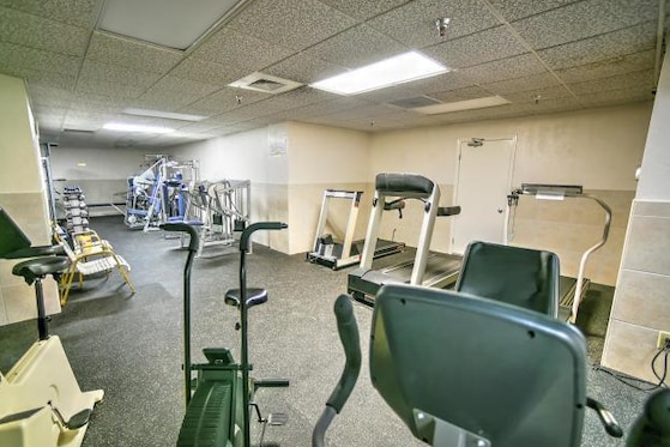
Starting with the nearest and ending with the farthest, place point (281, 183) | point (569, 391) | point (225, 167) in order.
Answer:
point (569, 391) < point (281, 183) < point (225, 167)

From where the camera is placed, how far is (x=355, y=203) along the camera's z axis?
15.0ft

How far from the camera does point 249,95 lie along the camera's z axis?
341cm

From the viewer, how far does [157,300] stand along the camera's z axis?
3.28 meters

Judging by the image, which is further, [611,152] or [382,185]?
[611,152]

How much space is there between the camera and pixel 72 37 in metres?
1.91

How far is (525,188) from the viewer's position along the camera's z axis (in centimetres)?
290

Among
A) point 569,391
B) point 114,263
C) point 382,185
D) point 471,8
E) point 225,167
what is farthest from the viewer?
point 225,167

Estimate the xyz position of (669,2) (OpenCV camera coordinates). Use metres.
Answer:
(1.65, -1.09, 1.67)

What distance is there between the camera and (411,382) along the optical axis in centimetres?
65

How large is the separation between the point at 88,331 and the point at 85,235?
5.78 feet

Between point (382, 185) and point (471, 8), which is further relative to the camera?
point (382, 185)

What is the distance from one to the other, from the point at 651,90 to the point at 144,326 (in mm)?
5186

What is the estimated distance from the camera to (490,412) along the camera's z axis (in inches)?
23.0

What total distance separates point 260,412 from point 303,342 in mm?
782

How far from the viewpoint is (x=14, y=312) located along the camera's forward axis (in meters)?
2.70

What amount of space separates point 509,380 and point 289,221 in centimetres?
474

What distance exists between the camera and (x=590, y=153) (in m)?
4.02

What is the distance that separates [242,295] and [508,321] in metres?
0.99

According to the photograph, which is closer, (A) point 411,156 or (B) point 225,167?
(A) point 411,156

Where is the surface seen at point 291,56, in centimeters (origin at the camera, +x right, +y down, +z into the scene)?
(-33, -123, 233)

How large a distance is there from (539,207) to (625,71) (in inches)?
81.4

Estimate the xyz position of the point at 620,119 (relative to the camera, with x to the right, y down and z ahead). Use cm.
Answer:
(325, -119, 381)
